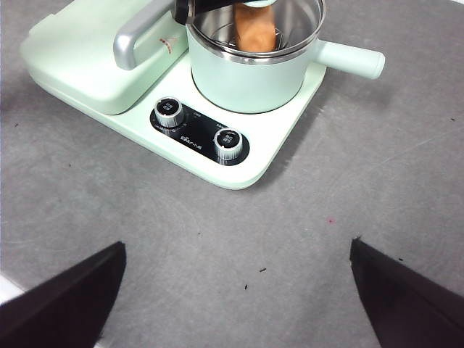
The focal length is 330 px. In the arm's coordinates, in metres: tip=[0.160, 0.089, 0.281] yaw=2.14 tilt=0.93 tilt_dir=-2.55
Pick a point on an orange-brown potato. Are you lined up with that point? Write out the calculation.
Orange-brown potato: pixel (255, 25)
Spot straight below the gripper: (243, 332)
Error right in the picture ≈ 0.015 m
Error up in the picture ≈ 0.303 m
Picture right, in the arm's axes = (cos(yaw), sin(yaw)) = (cos(2.14), sin(2.14)) = (-0.539, 0.842)
Picture up, in the arm's axes = (-sin(yaw), cos(yaw)) = (-0.842, -0.539)
Move = error right × picture right + error up × picture up = 0.015 × (-0.539, 0.842) + 0.303 × (-0.842, -0.539) = (-0.263, -0.151) m
Target = tip + move = (0.160, 0.089) + (-0.263, -0.151) = (-0.103, -0.062) m
Distance to move = √((-0.263)² + (-0.151)²) = 0.303 m
Lined up (within 0.02 m)? 0.303 ≥ 0.02, so no
